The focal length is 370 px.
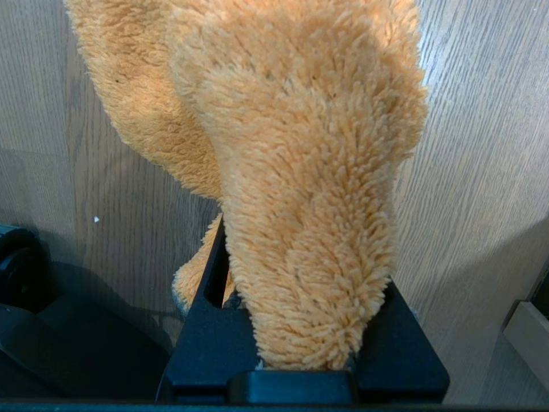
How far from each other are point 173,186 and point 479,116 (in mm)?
376

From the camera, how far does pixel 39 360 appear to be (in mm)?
308

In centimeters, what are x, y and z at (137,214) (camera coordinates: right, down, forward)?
(-18.2, 1.0, 47.6)

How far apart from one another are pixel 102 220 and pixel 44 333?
0.596 feet

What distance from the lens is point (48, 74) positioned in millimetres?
410

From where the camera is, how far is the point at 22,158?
44.8 centimetres

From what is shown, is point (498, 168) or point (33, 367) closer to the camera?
point (33, 367)

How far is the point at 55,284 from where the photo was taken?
0.519m

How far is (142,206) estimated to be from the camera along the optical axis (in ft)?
1.548

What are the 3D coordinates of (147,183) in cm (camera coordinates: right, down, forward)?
(-16.3, -2.9, 46.0)

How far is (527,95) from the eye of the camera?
16.81 inches

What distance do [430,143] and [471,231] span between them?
13.7 centimetres

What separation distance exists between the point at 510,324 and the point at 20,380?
0.599 m

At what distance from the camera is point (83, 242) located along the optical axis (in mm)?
493

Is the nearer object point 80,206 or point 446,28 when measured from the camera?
point 446,28

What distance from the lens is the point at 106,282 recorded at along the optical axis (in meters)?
0.515

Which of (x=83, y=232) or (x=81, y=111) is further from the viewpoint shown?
(x=83, y=232)
